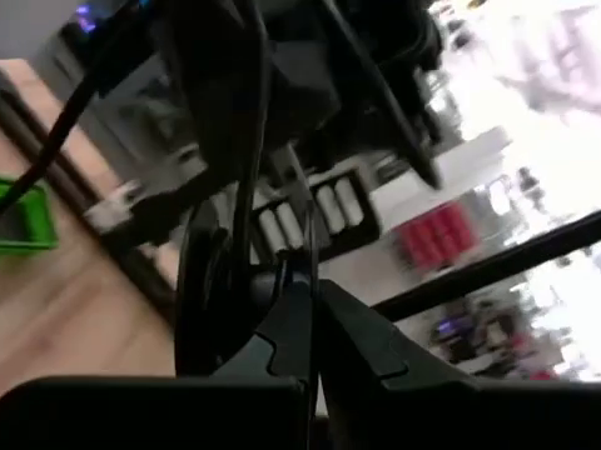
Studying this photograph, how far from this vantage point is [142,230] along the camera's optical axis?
708mm

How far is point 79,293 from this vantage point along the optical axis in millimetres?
660

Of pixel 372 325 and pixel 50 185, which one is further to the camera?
pixel 50 185

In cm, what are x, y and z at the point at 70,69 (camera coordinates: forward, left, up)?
(220.0, 130.4, 88.5)

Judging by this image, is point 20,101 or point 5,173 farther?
point 20,101

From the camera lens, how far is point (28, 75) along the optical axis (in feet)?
2.564

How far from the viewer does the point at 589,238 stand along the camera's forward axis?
623 mm

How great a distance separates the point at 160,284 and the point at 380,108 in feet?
2.357

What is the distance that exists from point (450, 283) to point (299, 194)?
22.87 inches

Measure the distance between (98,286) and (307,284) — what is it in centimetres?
70.5

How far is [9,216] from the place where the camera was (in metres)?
0.594

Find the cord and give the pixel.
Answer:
(312,288)

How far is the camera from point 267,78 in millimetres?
143

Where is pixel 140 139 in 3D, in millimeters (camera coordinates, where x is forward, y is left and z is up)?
(2543, 1031, 553)

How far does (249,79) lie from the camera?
0.474 ft

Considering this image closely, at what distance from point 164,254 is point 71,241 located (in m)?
0.205

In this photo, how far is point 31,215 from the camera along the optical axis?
2.046 feet

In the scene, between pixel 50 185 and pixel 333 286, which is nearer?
pixel 333 286
